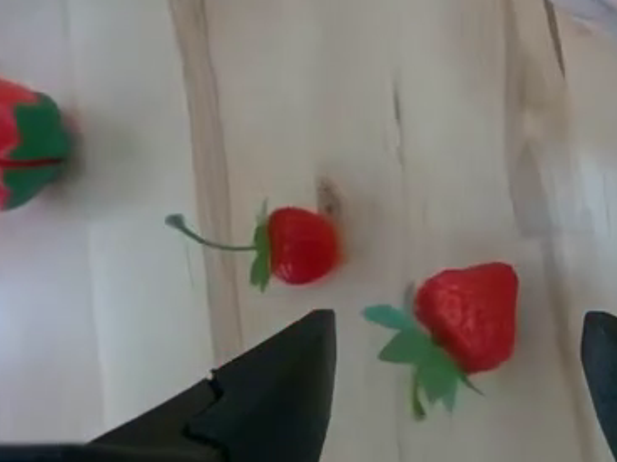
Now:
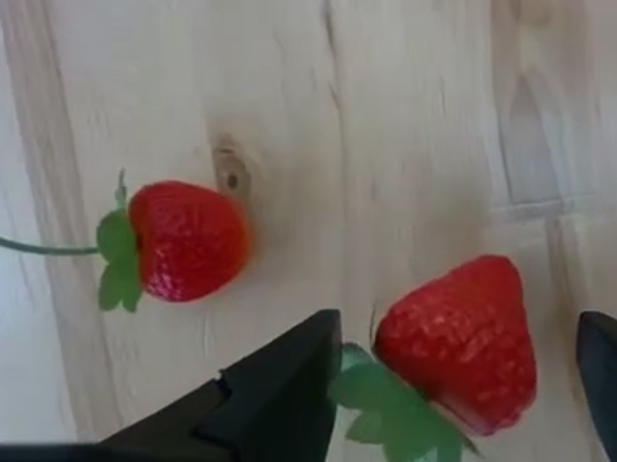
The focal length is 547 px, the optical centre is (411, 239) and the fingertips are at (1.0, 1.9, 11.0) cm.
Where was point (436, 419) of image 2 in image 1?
[443, 358]
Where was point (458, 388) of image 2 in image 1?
[459, 344]
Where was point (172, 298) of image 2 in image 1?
[291, 282]
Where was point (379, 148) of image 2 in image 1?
[428, 190]
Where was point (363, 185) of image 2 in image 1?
[418, 214]
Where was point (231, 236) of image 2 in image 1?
[328, 244]
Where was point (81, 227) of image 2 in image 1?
[227, 232]
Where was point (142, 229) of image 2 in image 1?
[273, 237]
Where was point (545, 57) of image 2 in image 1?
[541, 131]
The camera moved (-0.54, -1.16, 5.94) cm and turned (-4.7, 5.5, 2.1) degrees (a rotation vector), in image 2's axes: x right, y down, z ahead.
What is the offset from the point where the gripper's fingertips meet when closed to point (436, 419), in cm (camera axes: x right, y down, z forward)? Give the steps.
Match in image 1: (443, 358)
Lens distortion: small
Without the rotation = (443, 358) rotated by (4.7, -5.5, -2.1) degrees = (394, 311)
Disparity in y = 311 - 419 = -108 px
Pixels from centre = 311 - 239 = 72 px
Depth = (focal length * move down - pixels from centre * move ahead) / disparity = (547 * (-1.16) - 72 * 5.94) / (-108) = (-634.52 - 427.68) / (-108) = -1062.2 / (-108) = 9.8 cm
Right of the camera = (x - centre x) * depth / focal length = (436 - 411) * 9.8 / 547 = 0.4 cm
Down from the camera = (y - centre y) * depth / focal length = (419 - 239) * 9.8 / 547 = 3.2 cm
From the fingertips = (right, down, depth) - fingertips = (0.4, 3.2, 9.8) - (1.0, 1.9, 11.0) = (-0.6, 1.3, -1.2) cm
Is that point where the fingertips would close? yes
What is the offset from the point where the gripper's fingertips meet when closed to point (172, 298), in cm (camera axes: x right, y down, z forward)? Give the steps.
Match in image 1: (291, 282)
Lens distortion: small
Without the rotation = (291, 282) rotated by (4.7, -5.5, -2.1) degrees = (236, 243)
Disparity in x = 236 - 172 = 64 px
Pixels from centre = 236 - 411 = -175 px
Depth = (focal length * move right - pixels from centre * move ahead) / disparity = (547 * (-0.54) - (-175) * 5.94) / 64 = (-295.38 - (-1039.5)) / 64 = 744.12 / 64 = 11.6 cm
Right of the camera = (x - centre x) * depth / focal length = (172 - 411) * 11.6 / 547 = -5.1 cm
Down from the camera = (y - centre y) * depth / focal length = (298 - 239) * 11.6 / 547 = 1.3 cm
From the fingertips = (right, down, depth) - fingertips = (-5.1, 1.3, 11.6) - (1.0, 1.9, 11.0) = (-6.1, -0.6, 0.6) cm
Is that point where the fingertips would close? no
